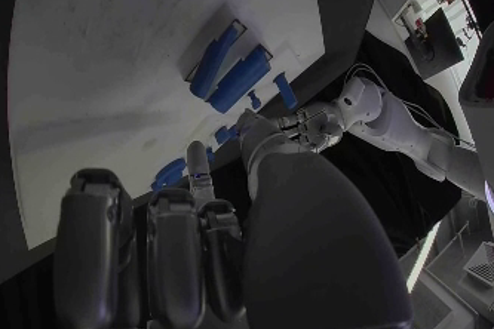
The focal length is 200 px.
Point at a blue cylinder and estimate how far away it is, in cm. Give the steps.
Position in the image: (254, 67)
Edges: (213, 106), (266, 54)
Size in pixels = √((266 - 213)² + (106 - 54)²) = 74 px
Actual size ≈ 6.7 cm
Depth = focal length × actual size / size in pixels = 200 × 6.7 / 74 = 18.1 cm
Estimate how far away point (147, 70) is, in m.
0.132
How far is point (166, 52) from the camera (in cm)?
13.0
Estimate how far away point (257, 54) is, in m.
0.179
